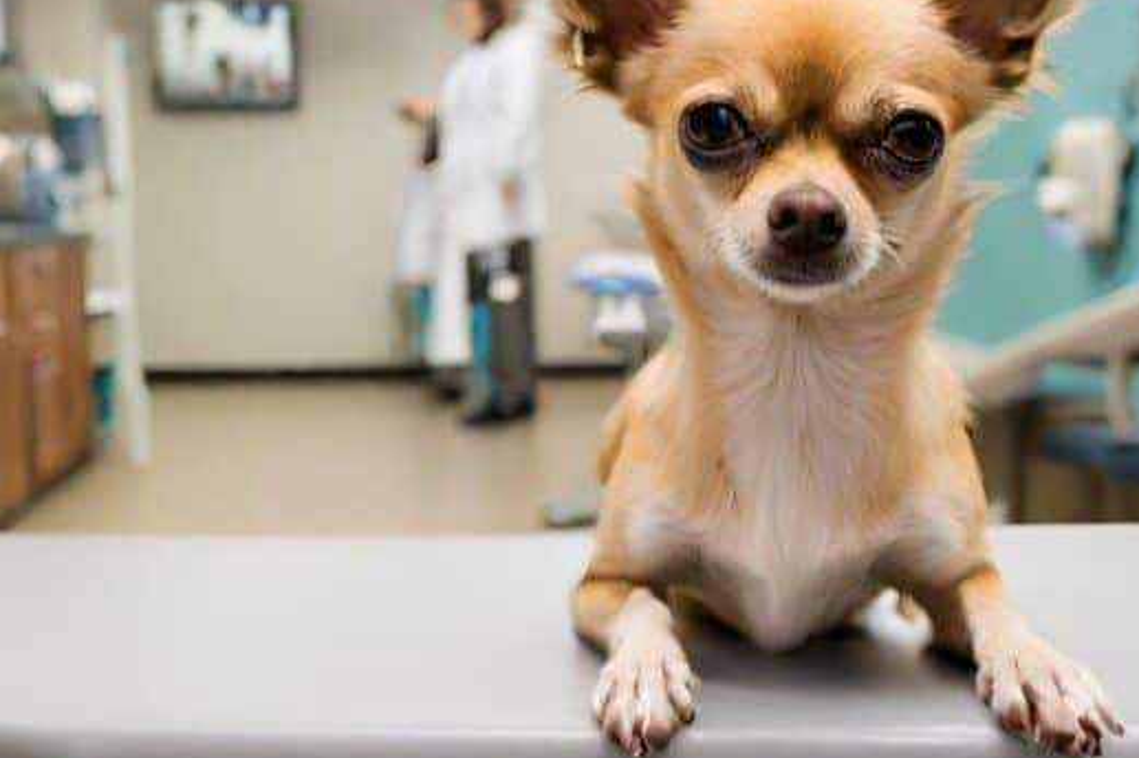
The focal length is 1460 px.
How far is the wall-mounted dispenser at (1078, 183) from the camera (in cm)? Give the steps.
Edges: (1102, 116), (1083, 250)
Actual size ≈ 34.8 cm
Apparent size = √((1102 - 1083)² + (250 - 116)²) = 135 px
Distance from the camera = focal length · actual size / apparent size = 1460 · 34.8 / 135 = 376.4 cm
